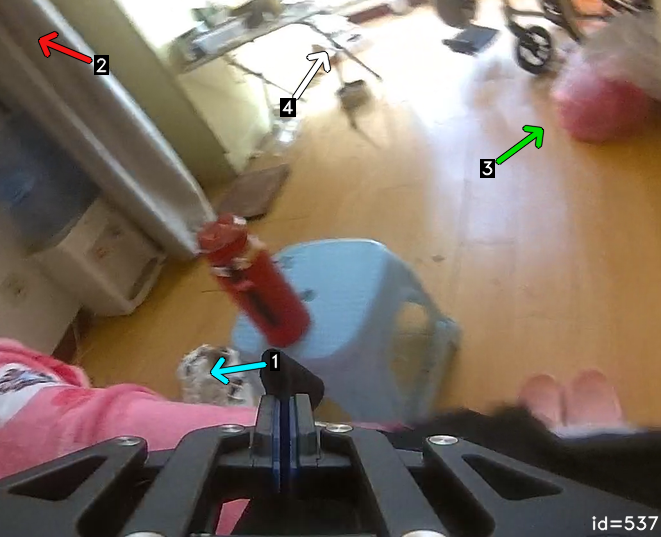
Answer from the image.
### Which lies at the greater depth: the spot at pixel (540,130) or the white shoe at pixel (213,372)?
The spot at pixel (540,130) is the farther one.

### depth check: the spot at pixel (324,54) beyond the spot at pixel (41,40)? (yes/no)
Yes

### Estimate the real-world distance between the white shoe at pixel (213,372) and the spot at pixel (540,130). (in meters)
It's about 1.1 metres.

